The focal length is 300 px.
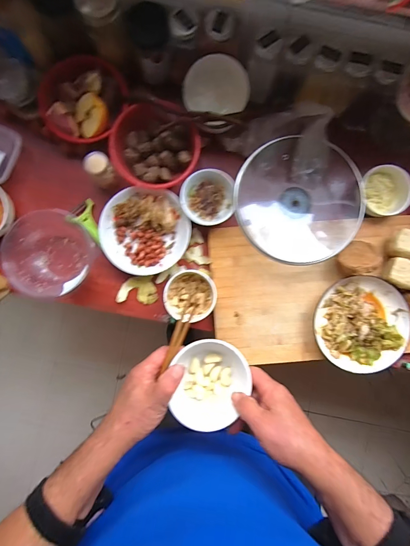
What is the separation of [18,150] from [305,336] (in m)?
0.746

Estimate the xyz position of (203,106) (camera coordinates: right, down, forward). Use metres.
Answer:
(-0.004, -0.358, 0.643)

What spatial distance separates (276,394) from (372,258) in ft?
1.262

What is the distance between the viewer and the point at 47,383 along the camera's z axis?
1.719 m

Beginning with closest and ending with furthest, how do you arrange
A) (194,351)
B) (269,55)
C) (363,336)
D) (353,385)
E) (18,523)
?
(18,523)
(194,351)
(269,55)
(363,336)
(353,385)

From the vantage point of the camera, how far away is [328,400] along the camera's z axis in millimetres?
1404

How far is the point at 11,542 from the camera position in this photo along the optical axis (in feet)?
0.970

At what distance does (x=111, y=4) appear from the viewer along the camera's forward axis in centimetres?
53.2

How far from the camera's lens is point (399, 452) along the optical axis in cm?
143.1

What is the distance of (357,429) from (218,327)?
1.201 metres

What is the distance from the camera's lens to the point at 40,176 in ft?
2.228

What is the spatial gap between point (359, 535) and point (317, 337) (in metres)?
0.367

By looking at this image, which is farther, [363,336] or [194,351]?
[363,336]

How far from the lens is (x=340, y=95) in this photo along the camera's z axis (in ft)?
2.112

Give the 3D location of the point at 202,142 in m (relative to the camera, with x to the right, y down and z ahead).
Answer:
(-0.006, -0.290, 0.665)

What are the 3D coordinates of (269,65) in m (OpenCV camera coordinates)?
(0.123, -0.395, 0.571)

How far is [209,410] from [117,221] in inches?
17.29

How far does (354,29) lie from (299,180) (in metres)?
0.279

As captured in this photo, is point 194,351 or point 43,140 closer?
point 194,351

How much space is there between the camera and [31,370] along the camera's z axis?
5.437 ft

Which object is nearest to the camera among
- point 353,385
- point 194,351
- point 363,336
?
point 194,351

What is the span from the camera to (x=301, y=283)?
664 millimetres

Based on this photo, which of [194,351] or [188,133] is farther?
[188,133]
